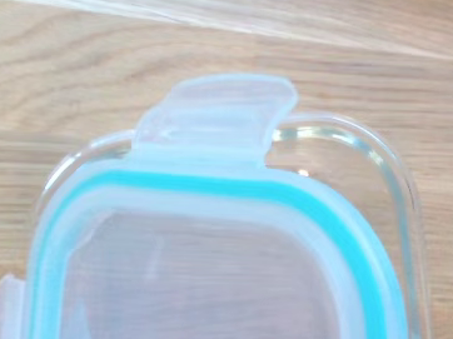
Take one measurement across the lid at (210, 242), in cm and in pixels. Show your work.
Real size ≈ 15.1 cm
Edge pixels: (33, 242), (414, 242)
Apparent size = 414 - 33 = 381 px
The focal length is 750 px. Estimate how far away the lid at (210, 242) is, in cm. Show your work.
Depth = focal length · real size / apparent size = 750 · 15.1 / 381 = 29.7 cm
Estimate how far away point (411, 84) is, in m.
0.31
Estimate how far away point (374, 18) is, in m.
0.31
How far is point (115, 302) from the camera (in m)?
0.29
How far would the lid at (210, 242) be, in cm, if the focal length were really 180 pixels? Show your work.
Depth = focal length · real size / apparent size = 180 · 15.1 / 381 = 7.1 cm
